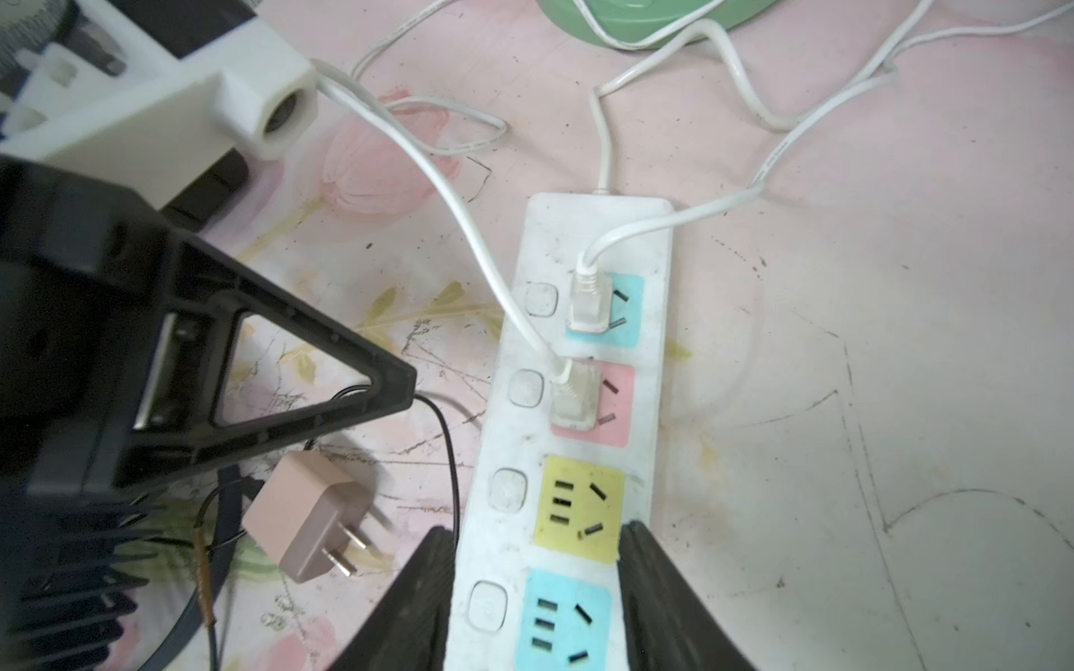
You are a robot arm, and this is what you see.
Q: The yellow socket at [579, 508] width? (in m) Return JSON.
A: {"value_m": 0.034}
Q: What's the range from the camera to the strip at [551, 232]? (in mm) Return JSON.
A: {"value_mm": 202}
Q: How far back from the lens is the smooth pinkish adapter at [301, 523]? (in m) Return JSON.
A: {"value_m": 0.181}
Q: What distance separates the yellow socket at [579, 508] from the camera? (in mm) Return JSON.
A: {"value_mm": 159}
